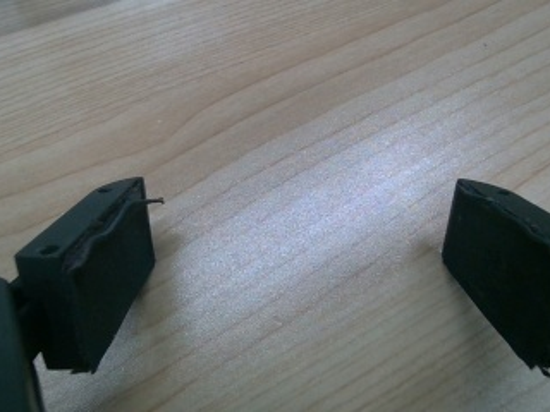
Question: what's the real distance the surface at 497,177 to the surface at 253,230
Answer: about 8.2 cm

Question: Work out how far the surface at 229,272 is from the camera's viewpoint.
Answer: about 11.3 cm

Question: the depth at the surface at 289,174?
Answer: about 12.5 cm

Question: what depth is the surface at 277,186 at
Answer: about 12.4 cm

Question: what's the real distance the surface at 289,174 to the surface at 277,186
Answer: about 0.6 cm

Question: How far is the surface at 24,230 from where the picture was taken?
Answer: about 11.8 cm

